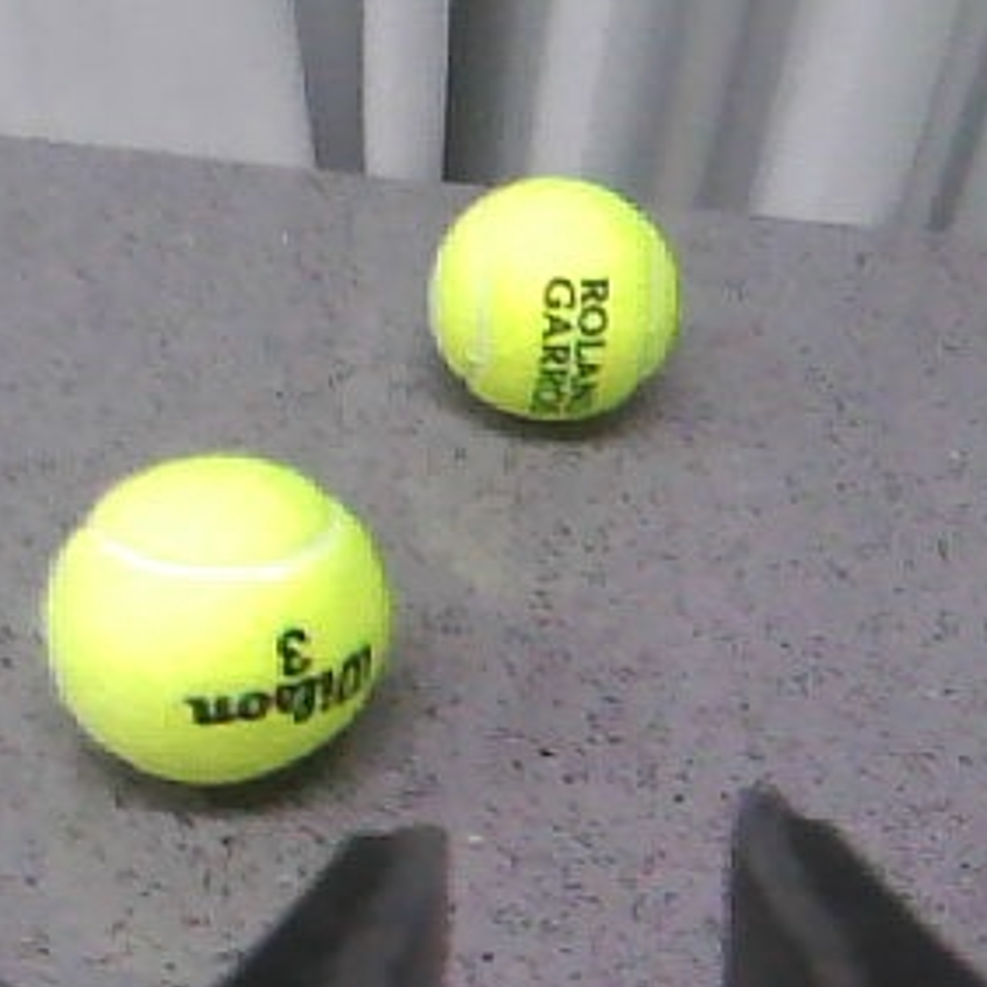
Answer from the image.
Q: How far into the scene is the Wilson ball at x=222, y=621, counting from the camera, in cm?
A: 32.7cm
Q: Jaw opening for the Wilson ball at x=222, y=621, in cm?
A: 6.9cm
